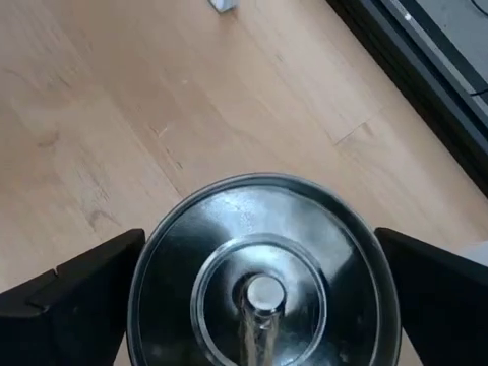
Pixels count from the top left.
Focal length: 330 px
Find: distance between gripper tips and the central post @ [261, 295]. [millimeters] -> Something like 35 millimetres.
